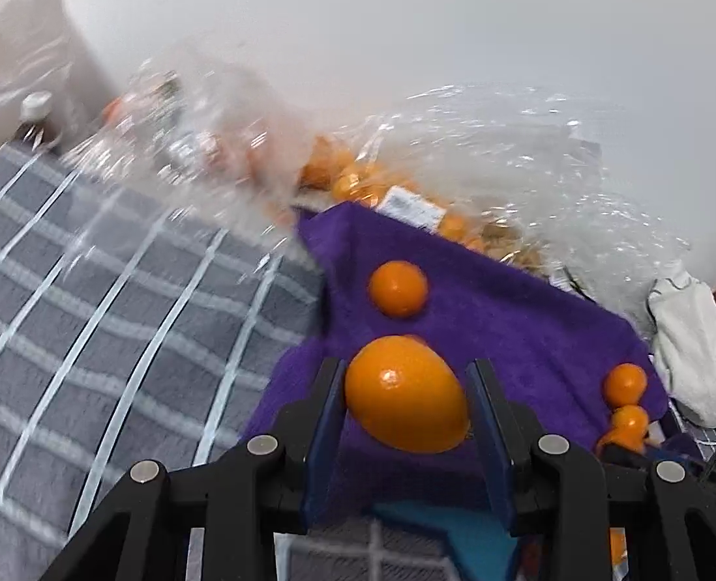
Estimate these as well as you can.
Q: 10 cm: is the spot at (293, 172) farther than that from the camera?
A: yes
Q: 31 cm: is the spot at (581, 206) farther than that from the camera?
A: yes
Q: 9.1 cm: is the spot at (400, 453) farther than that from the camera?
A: yes
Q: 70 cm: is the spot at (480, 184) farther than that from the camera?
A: no
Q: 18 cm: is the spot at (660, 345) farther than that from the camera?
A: yes
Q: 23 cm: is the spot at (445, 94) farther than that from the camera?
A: yes
